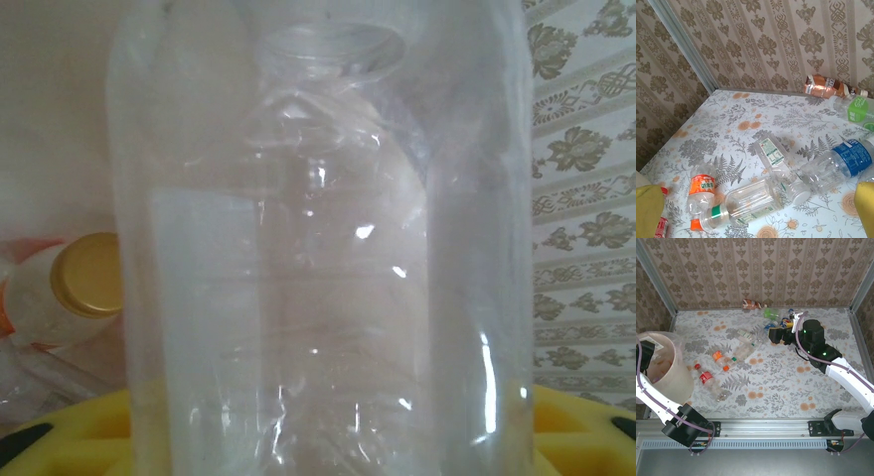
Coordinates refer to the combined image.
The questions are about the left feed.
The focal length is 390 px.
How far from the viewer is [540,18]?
0.452 m

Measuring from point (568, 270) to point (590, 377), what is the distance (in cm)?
27.9

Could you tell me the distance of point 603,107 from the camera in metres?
0.478

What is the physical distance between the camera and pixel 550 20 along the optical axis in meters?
0.448

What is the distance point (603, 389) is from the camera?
0.759 meters

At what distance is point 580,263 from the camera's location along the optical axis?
61.8cm

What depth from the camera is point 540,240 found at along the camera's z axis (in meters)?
0.624

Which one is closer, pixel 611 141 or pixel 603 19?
pixel 603 19

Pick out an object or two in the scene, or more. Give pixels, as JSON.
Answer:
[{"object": "crushed clear bottle", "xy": [318, 248]}, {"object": "yellow-capped bottle", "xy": [74, 292]}]

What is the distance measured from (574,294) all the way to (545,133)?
30.4 cm

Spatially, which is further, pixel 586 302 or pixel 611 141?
pixel 586 302

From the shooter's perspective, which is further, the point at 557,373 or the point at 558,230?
the point at 557,373

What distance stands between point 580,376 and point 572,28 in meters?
0.649

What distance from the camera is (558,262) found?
2.081 ft

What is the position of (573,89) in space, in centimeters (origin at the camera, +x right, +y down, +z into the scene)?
(31.6, -18.7, 48.0)

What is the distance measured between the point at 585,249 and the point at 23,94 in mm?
725

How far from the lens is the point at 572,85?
1.566 feet

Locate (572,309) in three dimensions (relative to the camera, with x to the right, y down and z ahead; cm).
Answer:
(44.3, 12.4, 67.6)
